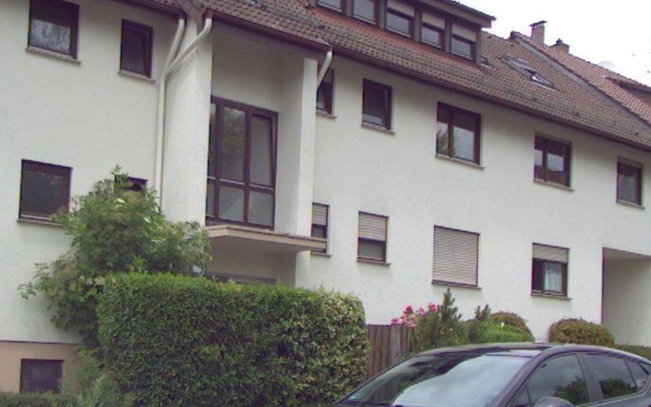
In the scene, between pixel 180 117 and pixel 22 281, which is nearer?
pixel 22 281

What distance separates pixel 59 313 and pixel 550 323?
1304 centimetres

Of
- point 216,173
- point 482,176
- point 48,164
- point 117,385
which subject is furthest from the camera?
point 482,176

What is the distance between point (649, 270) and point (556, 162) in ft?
17.0

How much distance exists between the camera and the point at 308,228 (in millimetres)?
16525

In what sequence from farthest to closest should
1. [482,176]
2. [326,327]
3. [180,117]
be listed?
[482,176]
[180,117]
[326,327]

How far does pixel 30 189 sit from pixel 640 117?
18935mm

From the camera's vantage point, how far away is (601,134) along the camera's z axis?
2294cm

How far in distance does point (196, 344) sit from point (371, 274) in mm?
8714

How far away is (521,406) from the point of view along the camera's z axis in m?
5.81

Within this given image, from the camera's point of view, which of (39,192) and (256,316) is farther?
(39,192)

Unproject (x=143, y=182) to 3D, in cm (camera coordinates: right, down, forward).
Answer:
(-325, -38, 1424)

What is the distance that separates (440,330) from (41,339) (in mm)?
6323

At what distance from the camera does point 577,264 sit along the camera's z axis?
23007 mm

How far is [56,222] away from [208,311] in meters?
4.96

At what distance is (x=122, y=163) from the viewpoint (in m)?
14.1

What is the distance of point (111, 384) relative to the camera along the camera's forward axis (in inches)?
360

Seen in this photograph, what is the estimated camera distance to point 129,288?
29.6 feet

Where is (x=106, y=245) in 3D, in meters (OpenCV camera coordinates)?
(-3.46, 0.60, 12.51)

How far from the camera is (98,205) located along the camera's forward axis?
41.1 feet

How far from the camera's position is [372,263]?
17.6 metres

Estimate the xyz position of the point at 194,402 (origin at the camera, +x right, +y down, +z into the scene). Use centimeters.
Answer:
(-157, 229, 950)

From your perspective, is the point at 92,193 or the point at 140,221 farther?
the point at 140,221
